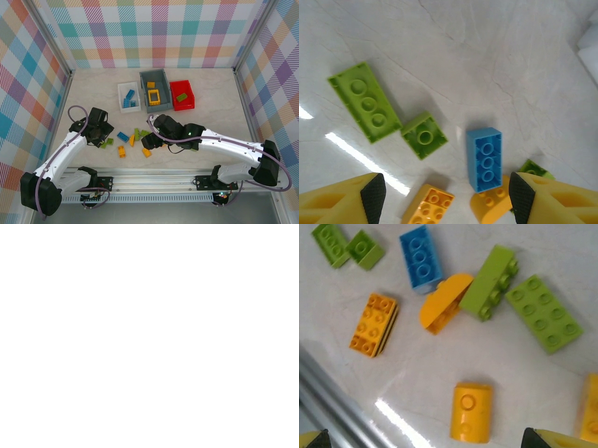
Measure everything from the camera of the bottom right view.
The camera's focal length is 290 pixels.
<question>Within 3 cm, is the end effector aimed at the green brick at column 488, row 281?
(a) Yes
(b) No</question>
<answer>b</answer>
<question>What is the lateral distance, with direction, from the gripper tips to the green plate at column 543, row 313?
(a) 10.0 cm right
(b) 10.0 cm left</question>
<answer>a</answer>
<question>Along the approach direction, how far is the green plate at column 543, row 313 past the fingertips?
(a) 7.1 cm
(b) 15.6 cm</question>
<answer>b</answer>
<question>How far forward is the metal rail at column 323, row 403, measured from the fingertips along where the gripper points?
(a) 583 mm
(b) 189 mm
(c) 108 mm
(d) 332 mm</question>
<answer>b</answer>
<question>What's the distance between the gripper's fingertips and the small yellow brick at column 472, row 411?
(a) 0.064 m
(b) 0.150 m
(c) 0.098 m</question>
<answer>b</answer>
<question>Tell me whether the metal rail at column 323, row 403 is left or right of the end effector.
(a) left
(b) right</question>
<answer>a</answer>
